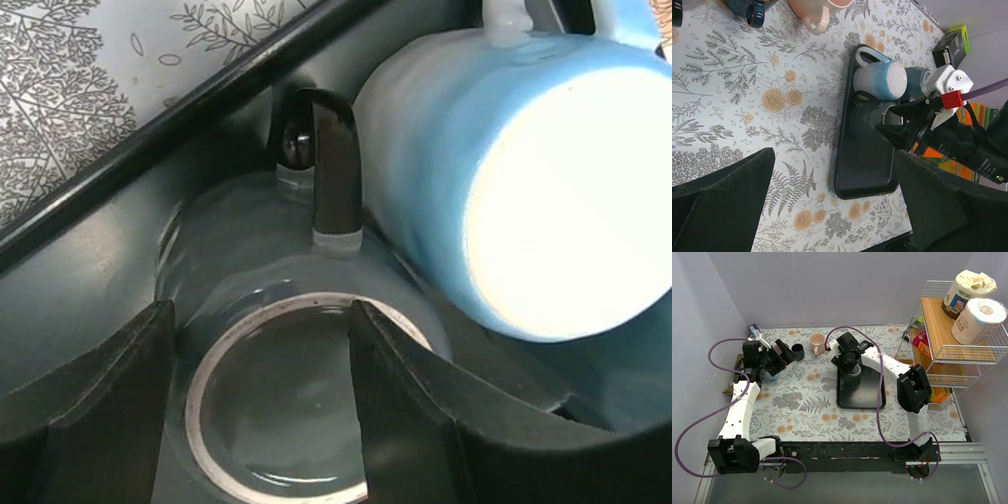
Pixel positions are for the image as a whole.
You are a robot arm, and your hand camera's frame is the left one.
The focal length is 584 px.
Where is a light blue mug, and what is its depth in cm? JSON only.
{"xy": [548, 171], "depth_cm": 14.0}
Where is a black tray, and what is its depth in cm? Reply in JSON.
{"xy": [15, 321], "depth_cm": 22.8}
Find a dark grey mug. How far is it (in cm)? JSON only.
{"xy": [287, 415], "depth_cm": 15.7}
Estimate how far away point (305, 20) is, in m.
0.183
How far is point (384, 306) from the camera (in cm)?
14.9
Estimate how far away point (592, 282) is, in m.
0.153
